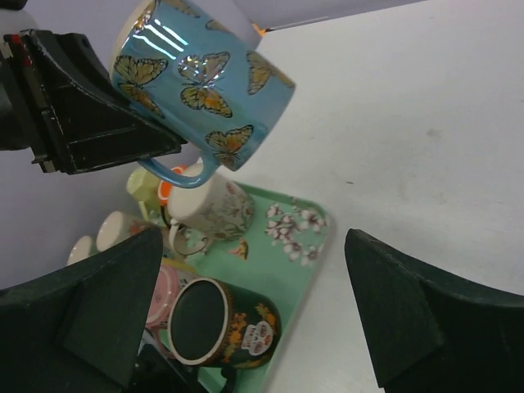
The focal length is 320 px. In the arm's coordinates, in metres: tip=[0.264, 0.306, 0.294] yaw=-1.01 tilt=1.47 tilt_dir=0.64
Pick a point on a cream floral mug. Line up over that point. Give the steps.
Cream floral mug: pixel (217, 209)
Going straight down, the gripper lands at: (417, 330)
Error right in the image ≈ -0.227 m
Error up in the image ≈ 0.187 m
Image right, in the arm's axes = (cos(yaw), sin(yaw)) = (cos(-1.01), sin(-1.01)) = (0.532, -0.847)
Image up, in the arm's axes = (-sin(yaw), cos(yaw)) = (0.847, 0.532)
Move = error right × image right + error up × image up = -0.227 × (0.532, -0.847) + 0.187 × (0.847, 0.532) = (0.038, 0.292) m
Goal = tip + move = (0.264, 0.306) + (0.038, 0.292) = (0.302, 0.598) m
Length of the move = √(0.038² + 0.292²) = 0.294 m
Lined up before the move (within 0.02 m)? 0.294 ≥ 0.02, so no
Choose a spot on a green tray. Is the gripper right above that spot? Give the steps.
Green tray: pixel (281, 274)
Going straight down, the gripper lands at: (417, 330)
Error right in the image ≈ -0.167 m
Error up in the image ≈ 0.094 m
Image right, in the arm's axes = (cos(yaw), sin(yaw)) = (cos(-1.01), sin(-1.01)) = (0.532, -0.847)
Image up, in the arm's axes = (-sin(yaw), cos(yaw)) = (0.847, 0.532)
Move = error right × image right + error up × image up = -0.167 × (0.532, -0.847) + 0.094 × (0.847, 0.532) = (-0.009, 0.191) m
Goal = tip + move = (0.264, 0.306) + (-0.009, 0.191) = (0.255, 0.497) m
Length of the move = √((-0.009)² + 0.191²) = 0.191 m
Lined up (within 0.02 m)? 0.191 ≥ 0.02, so no
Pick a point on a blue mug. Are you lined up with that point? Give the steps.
Blue mug: pixel (188, 74)
Going straight down, the gripper lands at: (417, 330)
Error right in the image ≈ -0.030 m
Error up in the image ≈ 0.110 m
Image right, in the arm's axes = (cos(yaw), sin(yaw)) = (cos(-1.01), sin(-1.01)) = (0.532, -0.847)
Image up, in the arm's axes = (-sin(yaw), cos(yaw)) = (0.847, 0.532)
Move = error right × image right + error up × image up = -0.030 × (0.532, -0.847) + 0.110 × (0.847, 0.532) = (0.077, 0.084) m
Goal = tip + move = (0.264, 0.306) + (0.077, 0.084) = (0.341, 0.390) m
Length of the move = √(0.077² + 0.084²) = 0.114 m
Lined up (within 0.02 m)? 0.114 ≥ 0.02, so no
